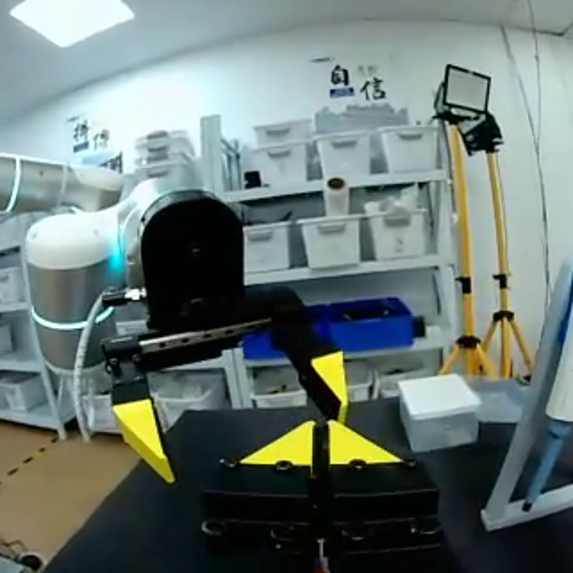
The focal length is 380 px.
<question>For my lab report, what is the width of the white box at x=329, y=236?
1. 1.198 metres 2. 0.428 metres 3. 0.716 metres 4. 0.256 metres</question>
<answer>4.</answer>
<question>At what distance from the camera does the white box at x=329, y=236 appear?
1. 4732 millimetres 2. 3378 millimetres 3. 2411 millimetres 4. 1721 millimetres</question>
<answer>4.</answer>
